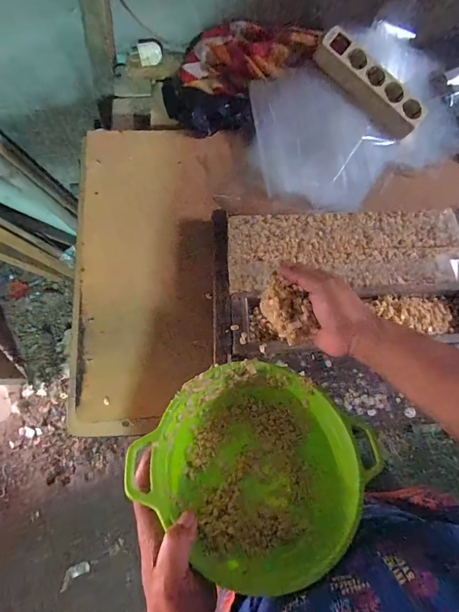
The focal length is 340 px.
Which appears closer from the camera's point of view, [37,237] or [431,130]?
[431,130]

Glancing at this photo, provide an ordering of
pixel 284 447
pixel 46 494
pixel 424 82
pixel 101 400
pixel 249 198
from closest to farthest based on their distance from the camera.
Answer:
pixel 284 447
pixel 101 400
pixel 249 198
pixel 424 82
pixel 46 494

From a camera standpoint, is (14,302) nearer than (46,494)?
No

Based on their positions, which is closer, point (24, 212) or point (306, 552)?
point (306, 552)

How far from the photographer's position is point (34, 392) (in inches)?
55.77

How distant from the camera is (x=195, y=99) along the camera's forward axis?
0.65 metres

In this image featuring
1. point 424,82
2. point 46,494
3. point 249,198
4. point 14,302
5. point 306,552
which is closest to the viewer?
point 306,552

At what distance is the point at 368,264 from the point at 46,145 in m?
0.94

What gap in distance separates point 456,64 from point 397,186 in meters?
0.34

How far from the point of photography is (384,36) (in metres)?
0.66

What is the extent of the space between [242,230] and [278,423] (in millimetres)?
289

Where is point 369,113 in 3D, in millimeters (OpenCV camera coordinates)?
(256, -352, 622)

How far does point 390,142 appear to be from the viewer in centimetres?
63.9

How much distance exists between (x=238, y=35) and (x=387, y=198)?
414 millimetres

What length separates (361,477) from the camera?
1.110 ft

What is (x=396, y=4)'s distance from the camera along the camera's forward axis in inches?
24.95

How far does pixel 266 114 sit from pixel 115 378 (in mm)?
522

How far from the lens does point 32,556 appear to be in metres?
1.21

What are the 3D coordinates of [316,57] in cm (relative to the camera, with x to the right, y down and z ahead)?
(15.6, -44.2, 60.5)

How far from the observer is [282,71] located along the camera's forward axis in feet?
2.01

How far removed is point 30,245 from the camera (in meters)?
1.25

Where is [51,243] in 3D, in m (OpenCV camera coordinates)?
(-0.662, -0.233, 1.264)

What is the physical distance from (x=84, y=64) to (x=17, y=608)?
66.59 inches
